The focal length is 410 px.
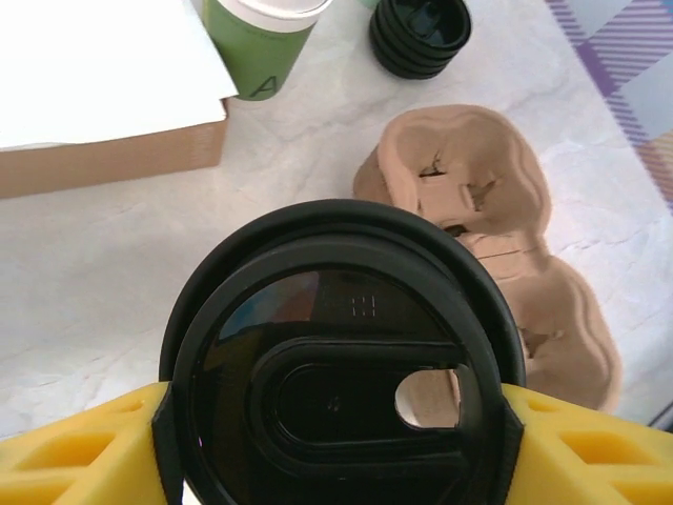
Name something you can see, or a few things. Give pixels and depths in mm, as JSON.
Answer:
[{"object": "black lid", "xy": [342, 305], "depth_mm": 85}]

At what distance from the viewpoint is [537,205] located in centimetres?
26.3

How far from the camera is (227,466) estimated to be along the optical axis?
0.289 ft

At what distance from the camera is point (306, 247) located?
0.274ft

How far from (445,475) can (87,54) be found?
0.283 metres

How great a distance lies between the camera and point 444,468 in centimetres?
8.3

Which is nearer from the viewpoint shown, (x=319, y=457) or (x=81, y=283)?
(x=319, y=457)

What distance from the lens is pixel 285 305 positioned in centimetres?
8.6

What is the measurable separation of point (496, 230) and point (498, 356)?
0.202m

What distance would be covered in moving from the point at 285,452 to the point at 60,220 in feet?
0.829

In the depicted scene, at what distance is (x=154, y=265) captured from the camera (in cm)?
27.7

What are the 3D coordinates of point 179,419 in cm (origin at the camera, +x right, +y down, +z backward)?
(-3.2, 3.5, -8.6)

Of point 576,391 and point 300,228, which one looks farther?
point 576,391

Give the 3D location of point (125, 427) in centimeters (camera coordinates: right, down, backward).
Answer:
(-3.6, 3.0, -7.1)

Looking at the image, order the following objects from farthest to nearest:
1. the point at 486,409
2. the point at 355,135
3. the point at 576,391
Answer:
1. the point at 355,135
2. the point at 576,391
3. the point at 486,409

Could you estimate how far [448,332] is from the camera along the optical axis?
0.082 metres

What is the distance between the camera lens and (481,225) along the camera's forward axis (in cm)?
29.4

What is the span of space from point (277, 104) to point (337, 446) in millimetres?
319
